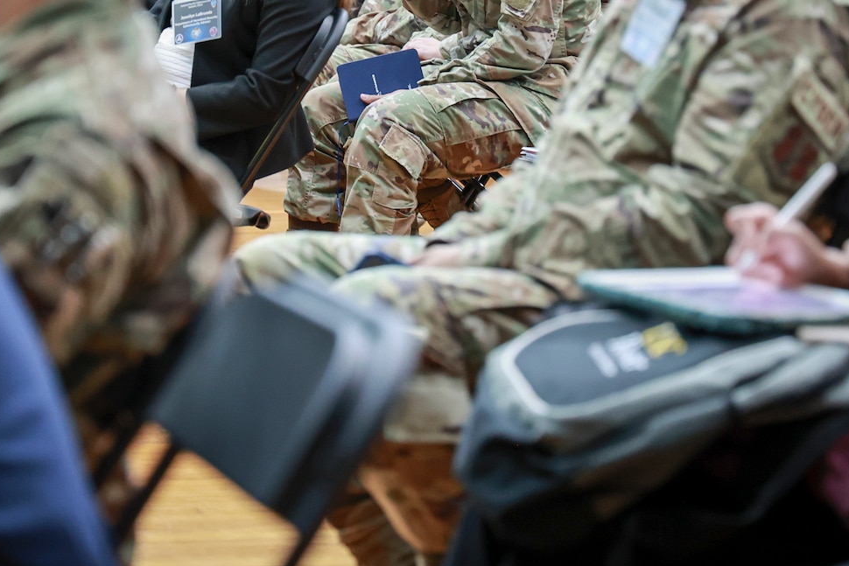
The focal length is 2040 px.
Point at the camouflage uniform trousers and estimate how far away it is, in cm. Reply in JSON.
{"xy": [396, 152], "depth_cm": 385.1}
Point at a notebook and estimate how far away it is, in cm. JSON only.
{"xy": [730, 297], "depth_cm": 200.4}
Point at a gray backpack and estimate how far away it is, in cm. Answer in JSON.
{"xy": [634, 413], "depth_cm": 192.5}
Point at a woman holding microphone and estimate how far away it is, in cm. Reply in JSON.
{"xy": [473, 13], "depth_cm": 405.6}
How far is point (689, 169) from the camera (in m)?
2.198
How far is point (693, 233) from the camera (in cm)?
218.2
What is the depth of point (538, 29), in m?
3.832
